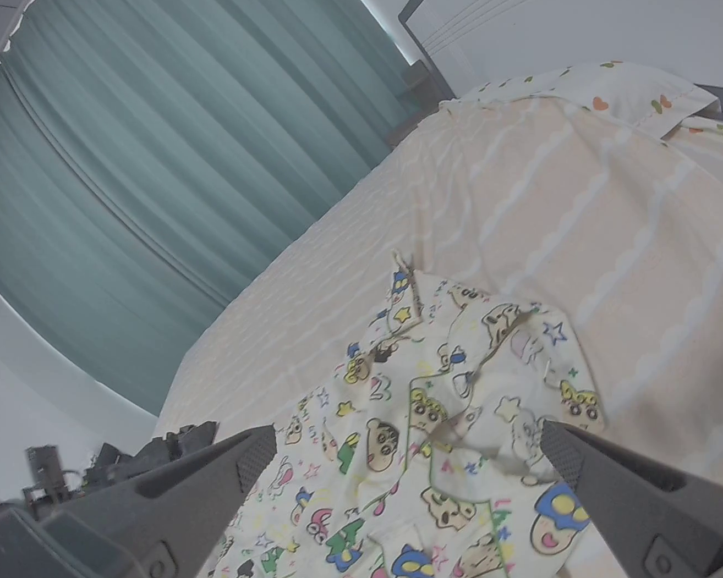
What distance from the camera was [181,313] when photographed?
1.81 meters

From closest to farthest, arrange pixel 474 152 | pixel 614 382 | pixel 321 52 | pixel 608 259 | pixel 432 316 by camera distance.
pixel 614 382 → pixel 608 259 → pixel 432 316 → pixel 474 152 → pixel 321 52

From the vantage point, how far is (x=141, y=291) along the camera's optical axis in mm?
1683

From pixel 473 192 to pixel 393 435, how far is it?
31.9cm

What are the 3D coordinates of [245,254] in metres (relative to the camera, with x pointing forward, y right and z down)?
(1.672, -0.698, -0.204)

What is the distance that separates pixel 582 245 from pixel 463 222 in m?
0.19

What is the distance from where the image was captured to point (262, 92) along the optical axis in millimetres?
1235

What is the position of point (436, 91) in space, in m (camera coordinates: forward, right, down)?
(1.081, 0.311, -0.880)

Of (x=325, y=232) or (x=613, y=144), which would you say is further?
(x=325, y=232)

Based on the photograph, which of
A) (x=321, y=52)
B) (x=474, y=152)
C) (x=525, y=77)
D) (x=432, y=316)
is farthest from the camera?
(x=321, y=52)

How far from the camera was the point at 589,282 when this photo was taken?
0.706ft

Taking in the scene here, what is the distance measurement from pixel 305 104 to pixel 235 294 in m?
1.19

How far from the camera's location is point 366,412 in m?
0.31

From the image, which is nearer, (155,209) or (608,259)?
(608,259)

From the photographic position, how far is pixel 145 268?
160.4cm

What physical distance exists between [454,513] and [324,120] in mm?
1586

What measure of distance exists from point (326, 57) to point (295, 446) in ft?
5.26

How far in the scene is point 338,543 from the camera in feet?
0.74

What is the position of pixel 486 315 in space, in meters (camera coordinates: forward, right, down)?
(0.268, 0.125, 0.028)

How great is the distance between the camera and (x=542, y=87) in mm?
365

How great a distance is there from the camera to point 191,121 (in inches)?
49.26

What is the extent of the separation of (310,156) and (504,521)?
62.54 inches

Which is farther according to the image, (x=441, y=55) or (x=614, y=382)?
(x=441, y=55)
